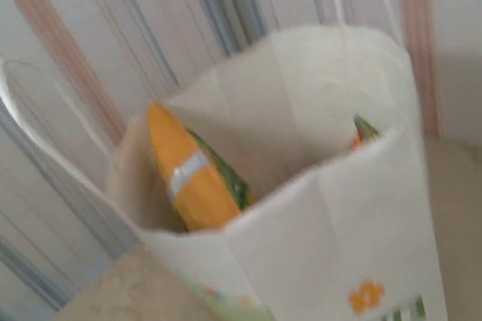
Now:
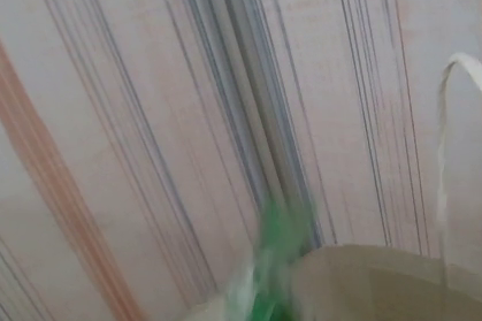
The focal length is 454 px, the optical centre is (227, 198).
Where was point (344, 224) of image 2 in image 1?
hidden
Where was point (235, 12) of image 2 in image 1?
out of view
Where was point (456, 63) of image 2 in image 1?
out of view
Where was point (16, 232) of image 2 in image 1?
[37, 88]
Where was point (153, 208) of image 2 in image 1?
[142, 63]
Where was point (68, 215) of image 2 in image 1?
[75, 72]
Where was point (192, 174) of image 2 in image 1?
[170, 31]
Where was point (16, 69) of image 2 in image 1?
out of view
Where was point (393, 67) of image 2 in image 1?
out of view
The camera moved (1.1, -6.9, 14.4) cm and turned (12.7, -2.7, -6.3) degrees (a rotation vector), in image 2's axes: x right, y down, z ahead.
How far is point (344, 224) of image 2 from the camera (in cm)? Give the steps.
Match in image 1: hidden, so can't triangulate
Depth by eye ~ 57.5 cm
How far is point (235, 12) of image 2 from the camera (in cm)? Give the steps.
Match in image 1: out of view, so can't triangulate
Depth by eye ~ 51.1 cm
